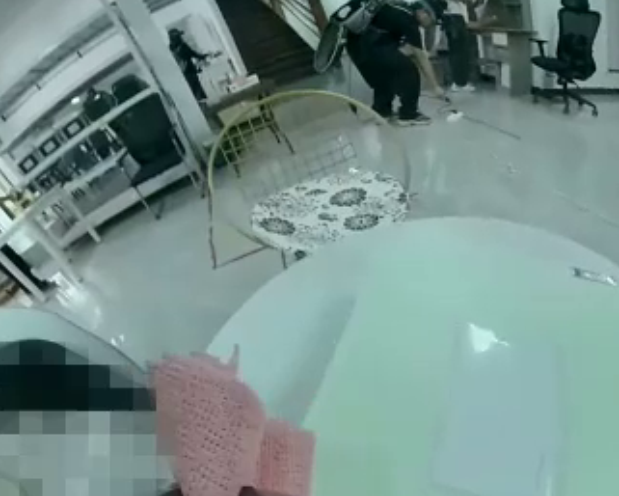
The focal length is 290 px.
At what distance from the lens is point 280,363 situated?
0.237m

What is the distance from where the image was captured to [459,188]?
5.706 ft

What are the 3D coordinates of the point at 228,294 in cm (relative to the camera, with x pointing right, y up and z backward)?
(-40.7, -22.6, -145.4)

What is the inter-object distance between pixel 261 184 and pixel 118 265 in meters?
1.322

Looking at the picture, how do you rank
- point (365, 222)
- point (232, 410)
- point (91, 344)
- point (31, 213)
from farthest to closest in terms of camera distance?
1. point (31, 213)
2. point (365, 222)
3. point (91, 344)
4. point (232, 410)

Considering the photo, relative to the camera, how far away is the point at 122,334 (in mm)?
1374

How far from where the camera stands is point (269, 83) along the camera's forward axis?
249.2 centimetres

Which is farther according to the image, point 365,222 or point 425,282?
point 365,222

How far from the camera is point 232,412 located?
86 mm

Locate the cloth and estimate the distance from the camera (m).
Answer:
[207,468], 0.072 m

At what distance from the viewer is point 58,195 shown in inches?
92.86

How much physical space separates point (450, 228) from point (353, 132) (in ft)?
8.807

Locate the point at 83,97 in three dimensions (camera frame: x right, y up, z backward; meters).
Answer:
(-1.977, 1.640, -2.313)

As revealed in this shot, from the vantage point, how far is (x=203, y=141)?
10.085 feet

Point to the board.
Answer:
[521, 429]

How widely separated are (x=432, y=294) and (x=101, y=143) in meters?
3.368

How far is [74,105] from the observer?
230.2 centimetres

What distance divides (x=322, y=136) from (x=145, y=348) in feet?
8.088

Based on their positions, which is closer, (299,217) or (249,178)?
(299,217)
